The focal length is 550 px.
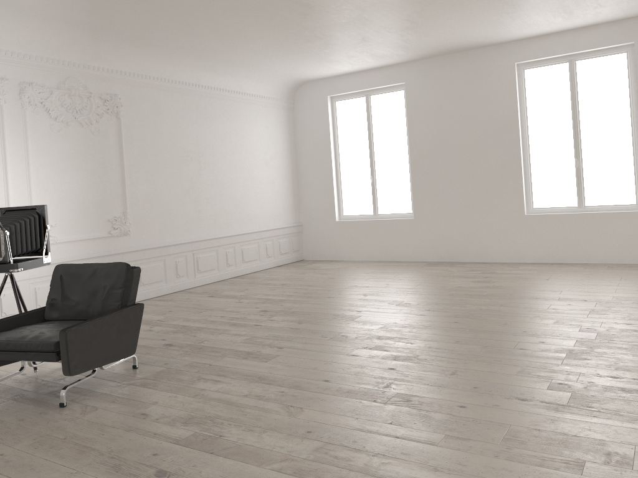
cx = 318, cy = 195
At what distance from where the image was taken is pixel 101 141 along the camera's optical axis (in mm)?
7880

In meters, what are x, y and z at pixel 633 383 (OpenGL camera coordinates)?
(2.17, -1.30, -3.80)

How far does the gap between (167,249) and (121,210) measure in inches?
41.3

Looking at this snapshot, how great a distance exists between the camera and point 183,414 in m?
3.79

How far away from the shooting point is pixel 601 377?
13.0ft

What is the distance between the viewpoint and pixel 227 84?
10.2 m

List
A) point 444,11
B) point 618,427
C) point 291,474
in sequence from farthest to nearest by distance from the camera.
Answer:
point 444,11 > point 618,427 > point 291,474

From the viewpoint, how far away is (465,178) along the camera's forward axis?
10.0 m

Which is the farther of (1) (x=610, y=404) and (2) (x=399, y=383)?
(2) (x=399, y=383)

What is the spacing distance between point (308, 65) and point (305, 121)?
71.1 inches

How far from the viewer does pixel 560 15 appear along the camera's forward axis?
319 inches

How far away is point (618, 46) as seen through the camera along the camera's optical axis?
875cm

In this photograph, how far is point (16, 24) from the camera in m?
6.71

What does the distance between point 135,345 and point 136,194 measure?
4.01m

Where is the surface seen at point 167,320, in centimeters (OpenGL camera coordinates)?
(-188, -156, -684)

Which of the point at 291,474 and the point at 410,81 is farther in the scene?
the point at 410,81

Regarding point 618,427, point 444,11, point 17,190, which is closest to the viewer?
point 618,427

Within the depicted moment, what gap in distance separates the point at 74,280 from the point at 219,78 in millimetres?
5758

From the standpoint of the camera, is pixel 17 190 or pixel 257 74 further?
pixel 257 74

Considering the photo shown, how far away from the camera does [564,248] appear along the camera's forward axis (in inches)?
361

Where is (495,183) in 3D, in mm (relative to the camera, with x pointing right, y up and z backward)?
(3123, 196, -9737)

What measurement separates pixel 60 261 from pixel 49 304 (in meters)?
2.48

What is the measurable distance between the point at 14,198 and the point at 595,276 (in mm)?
7844
